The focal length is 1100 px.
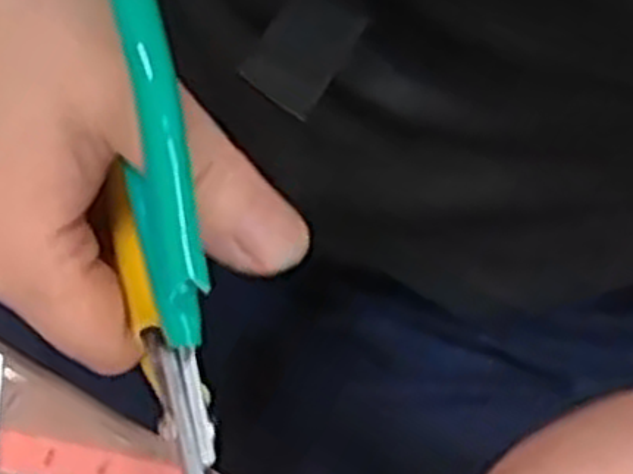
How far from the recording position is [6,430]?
11.31 inches

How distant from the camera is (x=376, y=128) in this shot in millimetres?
361

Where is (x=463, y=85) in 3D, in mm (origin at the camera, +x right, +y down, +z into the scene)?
(44, -45, 331)

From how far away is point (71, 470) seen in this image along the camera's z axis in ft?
0.931

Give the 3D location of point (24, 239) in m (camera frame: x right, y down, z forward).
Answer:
(-0.068, 0.001, 0.255)

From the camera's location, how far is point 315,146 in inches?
14.62

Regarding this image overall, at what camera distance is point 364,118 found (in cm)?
35.8

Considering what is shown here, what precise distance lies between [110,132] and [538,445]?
0.376 feet

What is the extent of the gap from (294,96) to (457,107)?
52 mm

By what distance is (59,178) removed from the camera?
25.3 centimetres

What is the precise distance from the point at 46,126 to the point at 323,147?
0.455 feet

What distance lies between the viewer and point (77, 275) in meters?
0.263

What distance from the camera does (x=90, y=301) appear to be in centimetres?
26.8

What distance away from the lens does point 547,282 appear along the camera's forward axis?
1.321 ft

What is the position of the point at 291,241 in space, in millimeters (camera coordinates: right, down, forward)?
(-6, 1, 243)
